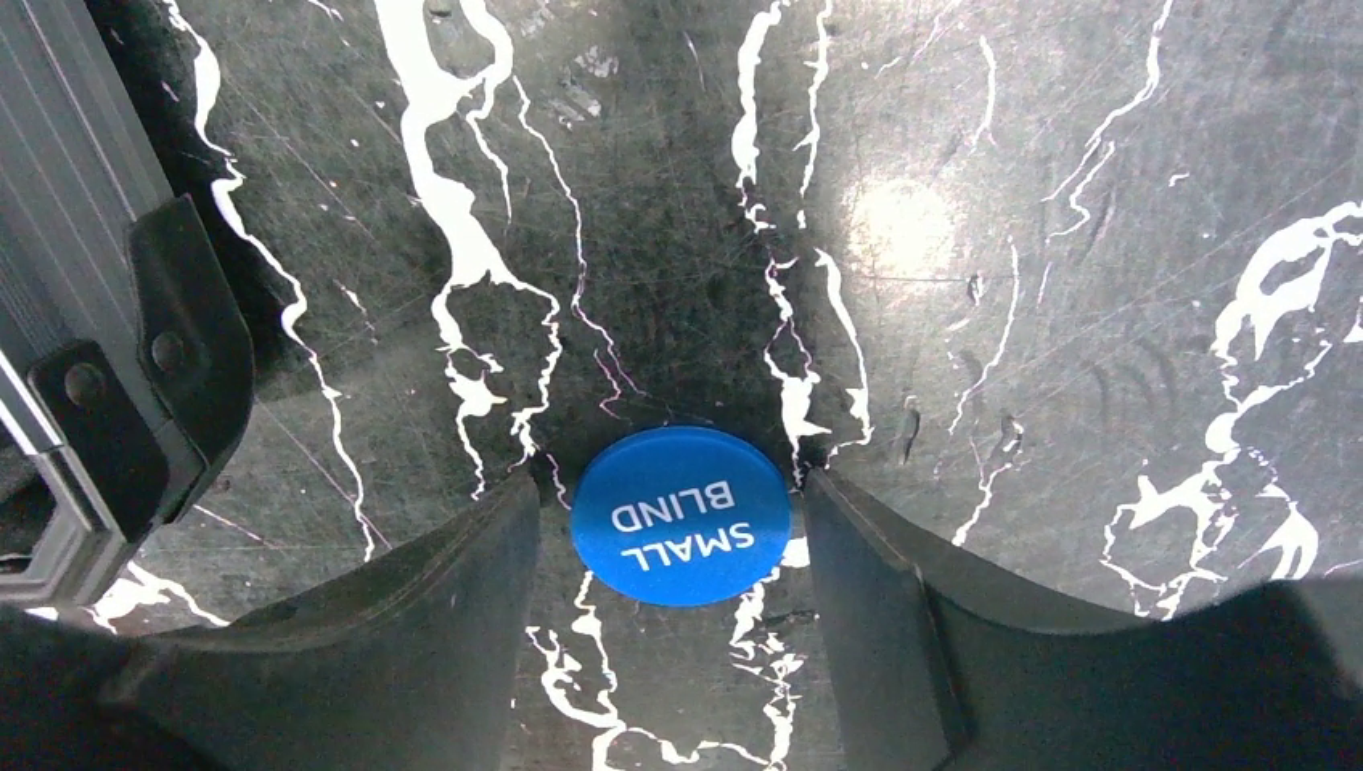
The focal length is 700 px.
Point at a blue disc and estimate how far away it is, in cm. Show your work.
Pixel: (679, 518)
Edge pixels: (571, 517), (791, 517)
Span in pixels = 791 − 571 = 220 px
Real span ≈ 4.7 cm
Distance from the camera = focal length × real span ÷ span in pixels = 700 × 4.7 ÷ 220 = 15.0 cm
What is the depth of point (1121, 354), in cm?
13.7
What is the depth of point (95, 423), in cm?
9.0
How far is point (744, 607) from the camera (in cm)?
17.2
